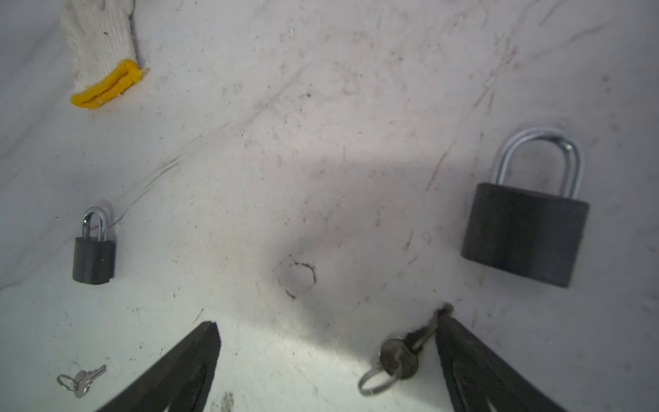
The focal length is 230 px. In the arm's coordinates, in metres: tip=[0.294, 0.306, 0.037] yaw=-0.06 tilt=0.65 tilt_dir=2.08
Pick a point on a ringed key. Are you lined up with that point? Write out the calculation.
Ringed key: pixel (399, 357)
Spot straight below the gripper: (338, 312)
Offset right in the image: about 0.028 m
Offset up in the image: about -0.014 m
Image right, in the arm's axes = (cos(yaw), sin(yaw)) = (cos(-0.06), sin(-0.06)) = (0.998, -0.060)
Image up, in the arm's axes = (-sin(yaw), cos(yaw)) = (0.060, 0.998)
Move = offset right * image right + offset up * image up = 0.028 * (0.998, -0.060) + (-0.014) * (0.060, 0.998) = (0.027, -0.016) m
Target = tip + move = (0.294, 0.306) + (0.027, -0.016) = (0.321, 0.290) m
Distance to move = sqrt(0.027^2 + (-0.016)^2) = 0.031 m
Lined up (within 0.02 m)? 0.031 >= 0.02, so no
